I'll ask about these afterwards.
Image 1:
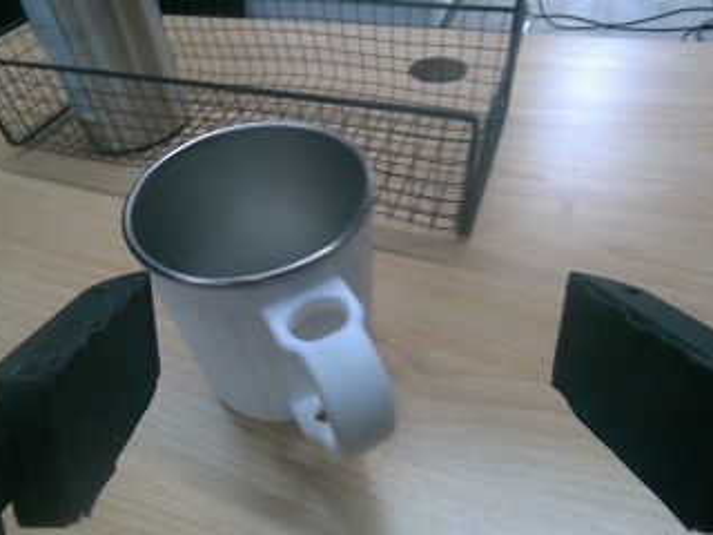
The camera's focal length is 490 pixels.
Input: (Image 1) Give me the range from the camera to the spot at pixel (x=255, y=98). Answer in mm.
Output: 408 millimeters.
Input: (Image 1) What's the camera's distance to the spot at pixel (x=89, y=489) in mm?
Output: 64 millimeters.
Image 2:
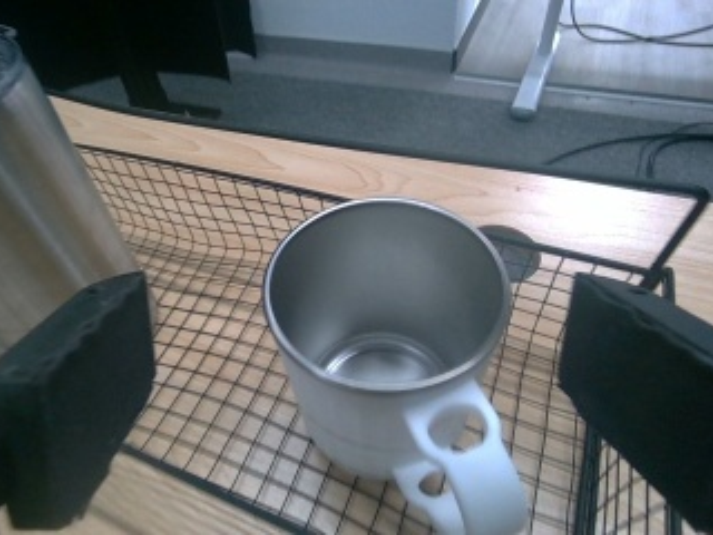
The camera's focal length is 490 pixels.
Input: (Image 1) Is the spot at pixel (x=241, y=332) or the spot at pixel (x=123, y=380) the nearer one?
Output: The spot at pixel (x=123, y=380).
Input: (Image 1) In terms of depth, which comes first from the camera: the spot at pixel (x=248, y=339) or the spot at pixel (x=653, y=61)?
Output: The spot at pixel (x=248, y=339).
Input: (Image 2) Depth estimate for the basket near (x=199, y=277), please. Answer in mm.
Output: 314 millimeters.
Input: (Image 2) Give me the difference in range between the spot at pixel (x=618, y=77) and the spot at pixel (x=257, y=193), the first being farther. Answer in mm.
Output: 1264 millimeters.
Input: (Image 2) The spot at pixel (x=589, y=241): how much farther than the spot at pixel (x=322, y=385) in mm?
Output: 166 millimeters.
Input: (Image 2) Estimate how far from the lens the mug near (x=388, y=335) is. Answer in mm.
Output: 258 millimeters.
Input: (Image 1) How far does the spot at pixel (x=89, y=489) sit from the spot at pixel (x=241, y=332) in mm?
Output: 90 millimeters.
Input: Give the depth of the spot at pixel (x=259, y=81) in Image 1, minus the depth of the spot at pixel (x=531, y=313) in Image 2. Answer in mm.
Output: 151 millimeters.
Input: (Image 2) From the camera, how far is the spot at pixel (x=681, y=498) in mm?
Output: 72 millimeters.
